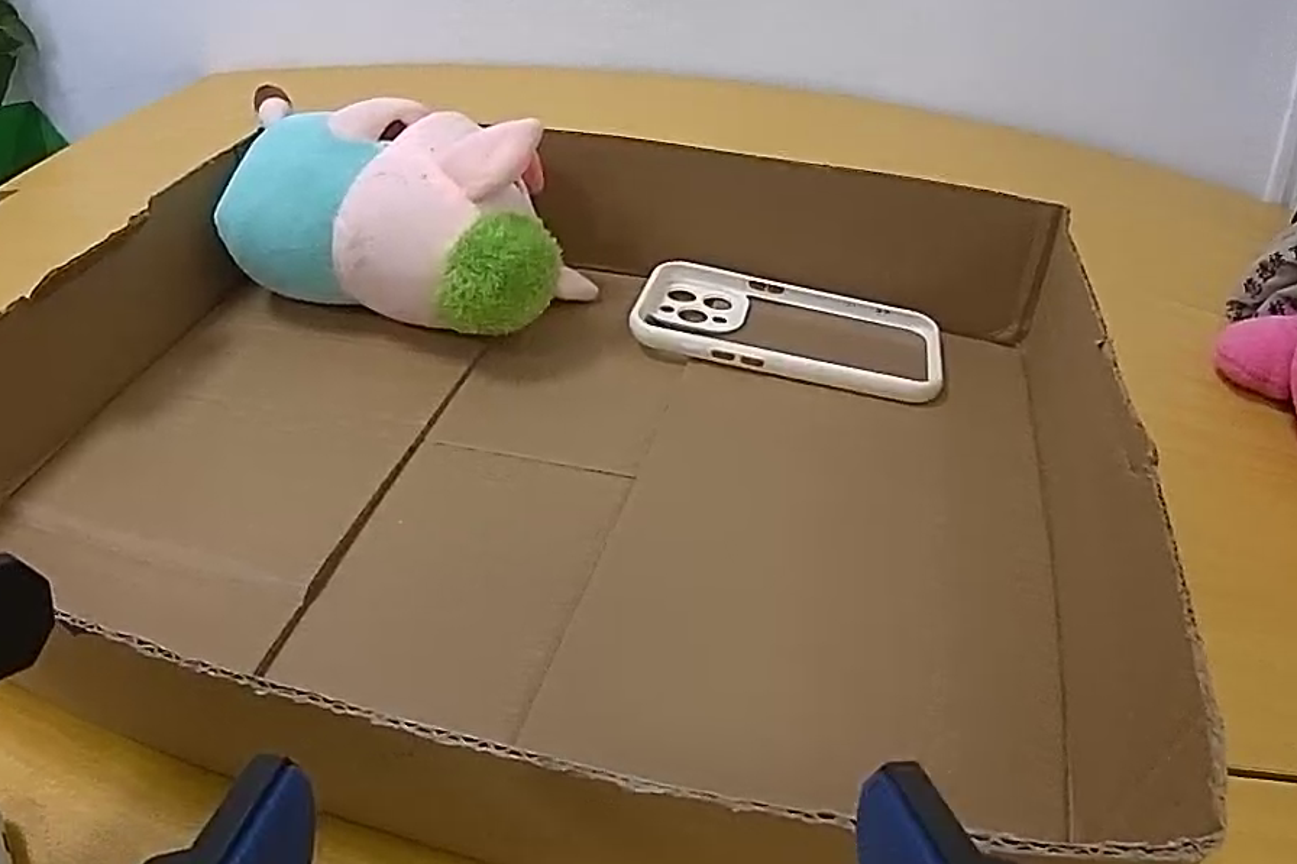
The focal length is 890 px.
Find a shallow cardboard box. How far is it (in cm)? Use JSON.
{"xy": [573, 605], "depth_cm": 29.3}
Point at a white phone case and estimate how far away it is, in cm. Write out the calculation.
Location: (694, 310)
Opposite edges: (638, 299), (941, 362)
Apparent size = √((941 − 638)² + (362 − 299)²) = 309 px
Actual size ≈ 15.0 cm
Depth = focal length × actual size ÷ apparent size = 890 × 15.0 ÷ 309 = 43.2 cm
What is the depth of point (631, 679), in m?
0.270
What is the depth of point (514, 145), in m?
0.350
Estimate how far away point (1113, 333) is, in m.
0.458
